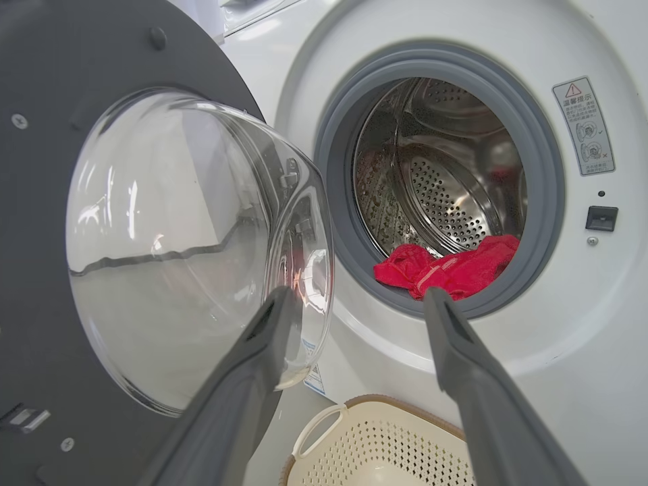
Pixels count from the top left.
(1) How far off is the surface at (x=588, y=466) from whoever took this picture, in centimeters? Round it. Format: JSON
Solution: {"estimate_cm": 33}
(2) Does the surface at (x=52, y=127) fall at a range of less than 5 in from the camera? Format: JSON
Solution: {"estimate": false}
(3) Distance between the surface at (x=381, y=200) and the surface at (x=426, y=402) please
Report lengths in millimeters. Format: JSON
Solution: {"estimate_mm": 450}
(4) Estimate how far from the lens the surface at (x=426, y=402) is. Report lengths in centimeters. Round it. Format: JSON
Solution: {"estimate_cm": 48}
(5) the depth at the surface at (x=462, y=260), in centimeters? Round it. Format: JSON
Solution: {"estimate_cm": 47}
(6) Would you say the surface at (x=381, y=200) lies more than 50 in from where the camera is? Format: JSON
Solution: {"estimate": false}
